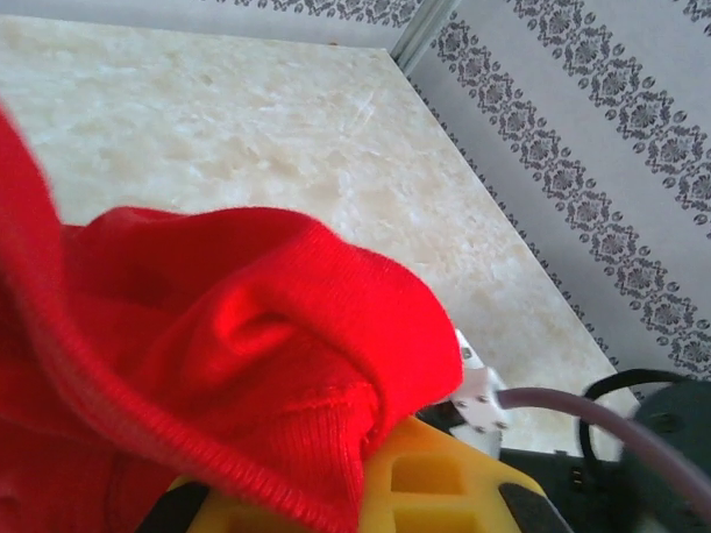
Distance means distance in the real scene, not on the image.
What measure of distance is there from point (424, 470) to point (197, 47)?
0.600 m

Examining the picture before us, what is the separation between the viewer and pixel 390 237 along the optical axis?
544mm

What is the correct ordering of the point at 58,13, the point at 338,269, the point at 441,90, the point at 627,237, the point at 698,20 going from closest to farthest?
1. the point at 338,269
2. the point at 58,13
3. the point at 698,20
4. the point at 627,237
5. the point at 441,90

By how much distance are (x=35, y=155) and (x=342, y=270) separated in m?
0.419

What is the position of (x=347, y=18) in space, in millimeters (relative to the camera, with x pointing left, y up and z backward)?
(13, 380, -696)

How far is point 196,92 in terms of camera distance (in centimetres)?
50.9

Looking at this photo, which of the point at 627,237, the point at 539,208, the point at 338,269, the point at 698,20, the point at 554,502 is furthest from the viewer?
the point at 539,208

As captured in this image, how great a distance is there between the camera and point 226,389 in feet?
0.229

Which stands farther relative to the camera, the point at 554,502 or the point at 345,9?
the point at 345,9

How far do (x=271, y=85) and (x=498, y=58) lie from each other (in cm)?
37.2

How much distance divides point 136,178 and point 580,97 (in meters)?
0.590

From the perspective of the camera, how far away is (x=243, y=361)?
6.9 centimetres

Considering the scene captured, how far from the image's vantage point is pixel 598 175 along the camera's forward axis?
25.69 inches

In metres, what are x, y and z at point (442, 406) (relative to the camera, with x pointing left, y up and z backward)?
(-0.036, -0.059, -0.192)

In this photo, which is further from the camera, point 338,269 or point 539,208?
point 539,208

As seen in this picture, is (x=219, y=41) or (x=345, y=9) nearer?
(x=219, y=41)

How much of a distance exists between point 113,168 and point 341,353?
1.373ft

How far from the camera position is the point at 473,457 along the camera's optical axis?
71 millimetres

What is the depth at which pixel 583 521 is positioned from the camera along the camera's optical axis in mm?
200

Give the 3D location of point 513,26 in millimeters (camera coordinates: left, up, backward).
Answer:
(-239, 363, -690)

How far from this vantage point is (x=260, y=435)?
0.065 m

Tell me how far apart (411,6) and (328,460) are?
0.829 meters

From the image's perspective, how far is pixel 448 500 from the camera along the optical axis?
60mm
